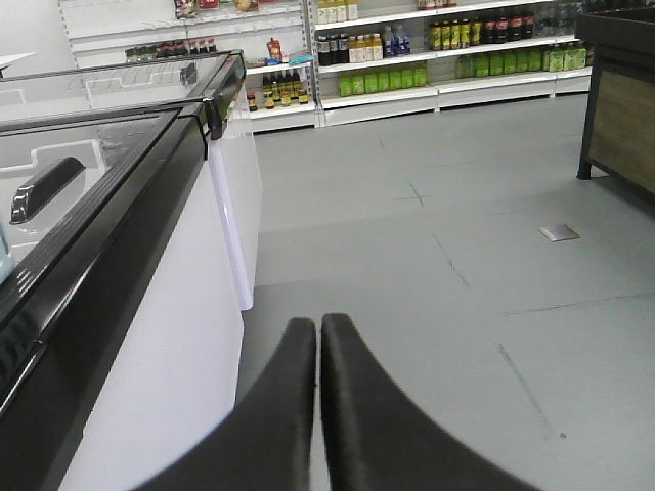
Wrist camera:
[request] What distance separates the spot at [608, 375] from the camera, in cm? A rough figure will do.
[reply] I'd estimate 131 cm.
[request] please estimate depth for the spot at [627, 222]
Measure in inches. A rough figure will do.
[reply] Its depth is about 79 in.
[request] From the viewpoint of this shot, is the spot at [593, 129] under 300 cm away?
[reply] yes
